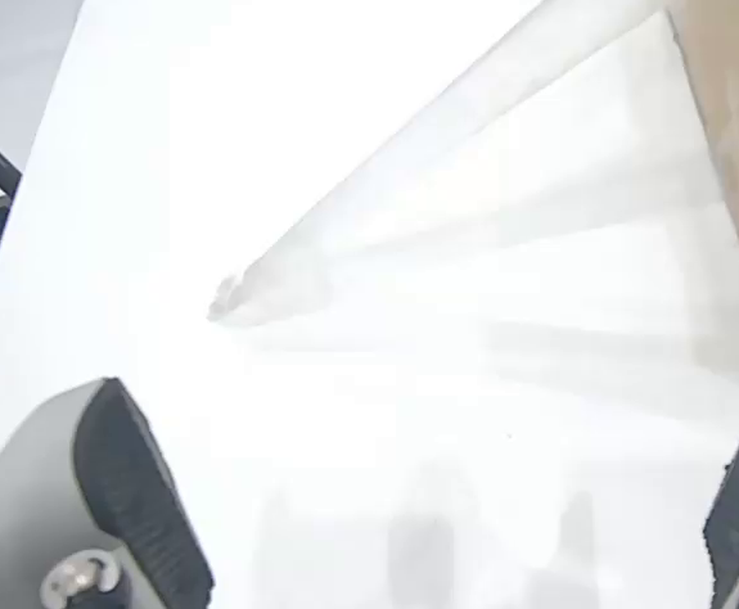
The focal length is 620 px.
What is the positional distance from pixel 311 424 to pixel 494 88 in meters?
0.14

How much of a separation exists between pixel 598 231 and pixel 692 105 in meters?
0.09

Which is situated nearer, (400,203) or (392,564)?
(392,564)

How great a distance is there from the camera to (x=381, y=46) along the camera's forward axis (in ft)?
1.18

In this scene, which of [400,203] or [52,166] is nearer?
[400,203]

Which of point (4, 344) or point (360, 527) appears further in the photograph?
point (4, 344)

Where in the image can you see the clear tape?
[495,67]

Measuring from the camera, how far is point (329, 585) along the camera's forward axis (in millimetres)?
218

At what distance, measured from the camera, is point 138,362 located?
0.938 ft

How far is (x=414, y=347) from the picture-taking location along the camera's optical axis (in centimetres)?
26.1

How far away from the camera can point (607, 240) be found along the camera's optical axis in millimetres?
268

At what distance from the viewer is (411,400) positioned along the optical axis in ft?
0.82

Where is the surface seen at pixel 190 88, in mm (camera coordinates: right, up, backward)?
(-99, 120, -373)

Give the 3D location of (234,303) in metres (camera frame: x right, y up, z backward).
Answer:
(-0.061, 0.000, -0.289)

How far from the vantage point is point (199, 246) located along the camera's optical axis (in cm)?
31.4

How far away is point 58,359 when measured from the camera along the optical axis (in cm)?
29.5

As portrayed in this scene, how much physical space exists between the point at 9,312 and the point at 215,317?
10.9cm

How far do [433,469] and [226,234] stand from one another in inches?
6.22
